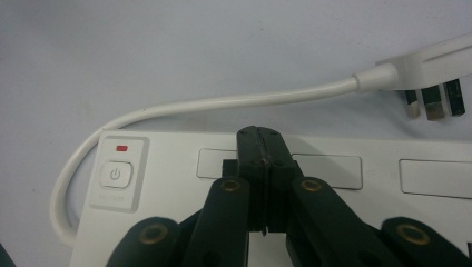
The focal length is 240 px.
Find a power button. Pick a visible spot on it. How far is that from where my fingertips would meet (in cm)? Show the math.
Where the fingertips would meet: at (254, 147), depth ≈ 11.2 cm
Power button: at (117, 170), depth ≈ 12.7 cm
Forward = object depth - fingertip depth = 12.7 - 11.2 = 1.5 cm
Right of the fingertips ≈ -7.1 cm
Down from the fingertips ≈ 1.3 cm
Distance = sqrt(forward^2 + right^2 + down^2) = sqrt(1.5^2 + (-7.1)^2 + 1.3^2) = 7.4 cm
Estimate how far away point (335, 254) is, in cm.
4.7
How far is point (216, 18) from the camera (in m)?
0.172
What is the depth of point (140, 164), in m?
0.125
